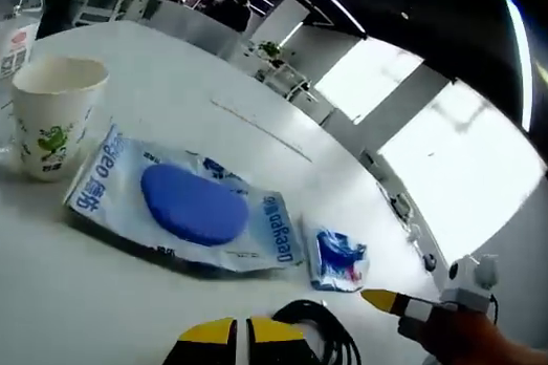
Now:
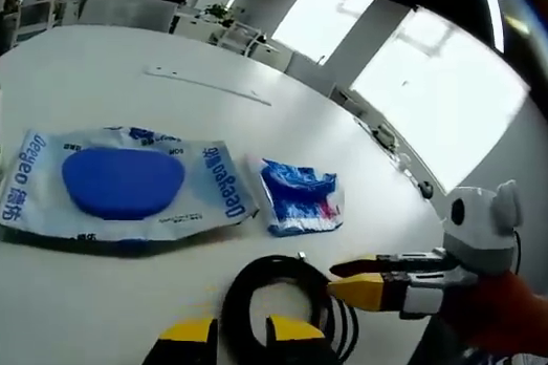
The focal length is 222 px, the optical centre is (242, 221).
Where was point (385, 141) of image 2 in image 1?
[401, 210]
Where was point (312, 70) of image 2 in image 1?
[346, 128]
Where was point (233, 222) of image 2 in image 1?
[282, 266]
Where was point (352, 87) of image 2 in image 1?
[380, 151]
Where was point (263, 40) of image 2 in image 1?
[306, 87]
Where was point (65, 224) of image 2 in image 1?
[142, 232]
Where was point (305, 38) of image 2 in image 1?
[346, 93]
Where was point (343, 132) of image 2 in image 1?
[366, 198]
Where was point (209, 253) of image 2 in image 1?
[258, 288]
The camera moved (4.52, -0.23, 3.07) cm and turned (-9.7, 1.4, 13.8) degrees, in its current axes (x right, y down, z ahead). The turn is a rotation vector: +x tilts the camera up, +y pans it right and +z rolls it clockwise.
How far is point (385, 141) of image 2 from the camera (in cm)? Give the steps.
Match in image 1: (401, 210)
Lens distortion: too large to triangulate
Depth: about 123.4 cm
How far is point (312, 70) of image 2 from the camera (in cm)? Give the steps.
Match in image 1: (346, 128)
Lens distortion: too large to triangulate
Depth: about 125.3 cm
